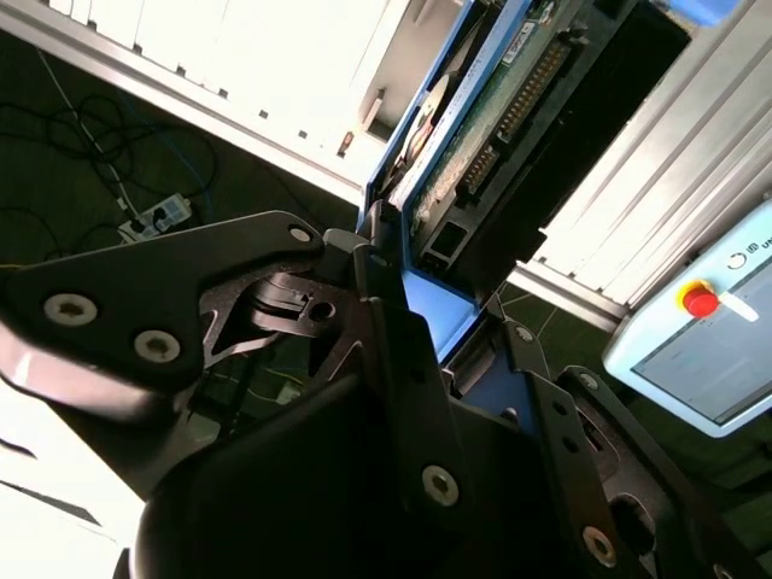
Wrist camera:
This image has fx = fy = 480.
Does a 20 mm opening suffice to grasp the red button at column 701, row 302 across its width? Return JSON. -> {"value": false}
